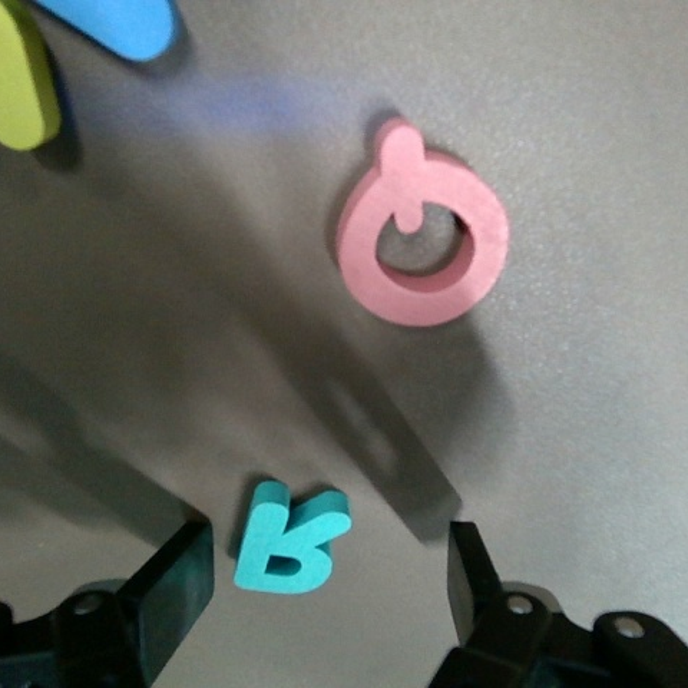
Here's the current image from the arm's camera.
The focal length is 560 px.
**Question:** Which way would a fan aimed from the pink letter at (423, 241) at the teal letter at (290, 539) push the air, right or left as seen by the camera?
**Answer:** Left.

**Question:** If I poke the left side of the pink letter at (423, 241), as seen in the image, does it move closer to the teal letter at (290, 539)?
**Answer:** No.

